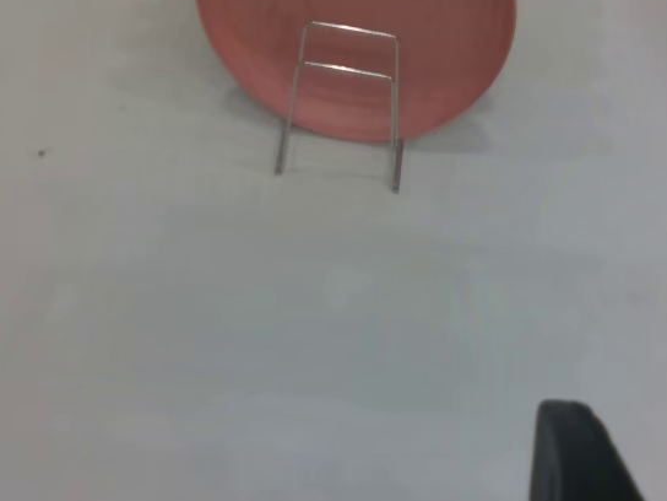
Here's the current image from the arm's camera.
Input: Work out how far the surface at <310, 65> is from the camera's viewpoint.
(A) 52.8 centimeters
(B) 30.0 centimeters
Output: A
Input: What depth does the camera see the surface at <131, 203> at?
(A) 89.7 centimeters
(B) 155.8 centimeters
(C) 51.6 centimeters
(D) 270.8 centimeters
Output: C
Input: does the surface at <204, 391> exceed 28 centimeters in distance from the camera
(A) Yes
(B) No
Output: A
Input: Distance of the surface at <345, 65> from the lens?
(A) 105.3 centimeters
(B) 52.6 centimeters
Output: B
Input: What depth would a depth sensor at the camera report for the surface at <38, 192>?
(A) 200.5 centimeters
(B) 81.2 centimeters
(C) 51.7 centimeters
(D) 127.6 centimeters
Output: C
